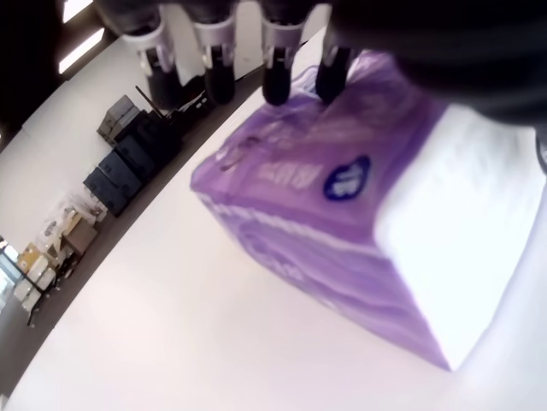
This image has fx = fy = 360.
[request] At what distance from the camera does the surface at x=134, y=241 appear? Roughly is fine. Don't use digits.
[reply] forty-three centimetres
